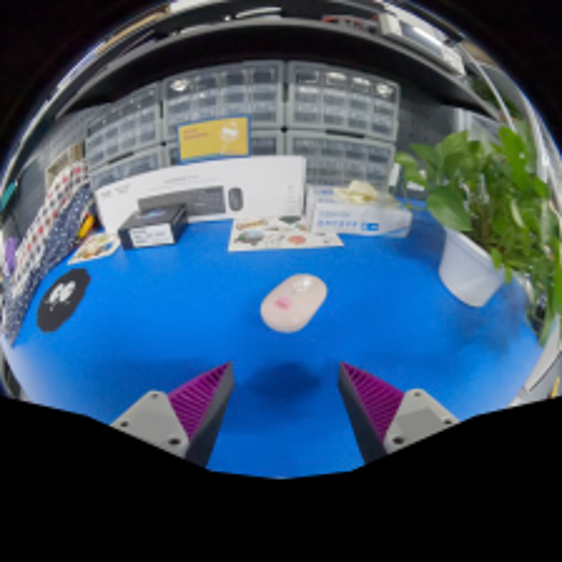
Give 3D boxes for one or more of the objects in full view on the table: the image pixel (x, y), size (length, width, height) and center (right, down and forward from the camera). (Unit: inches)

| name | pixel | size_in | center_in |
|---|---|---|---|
| pink computer mouse | [287, 309] | [3.4, 2.0, 1.3] | [0.7, 1.2, 10.4] |

